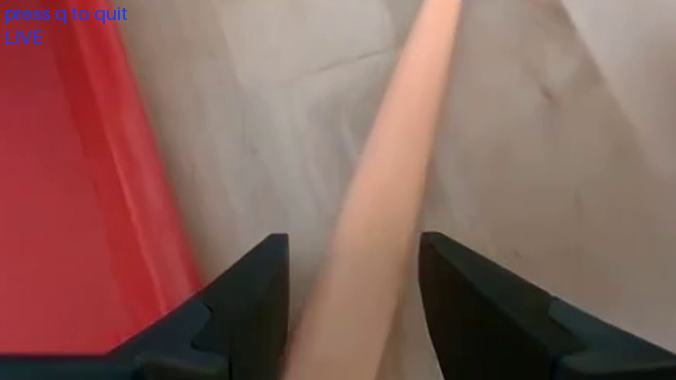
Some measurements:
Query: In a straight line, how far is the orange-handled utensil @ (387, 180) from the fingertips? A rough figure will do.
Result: About 2 cm straight-line.
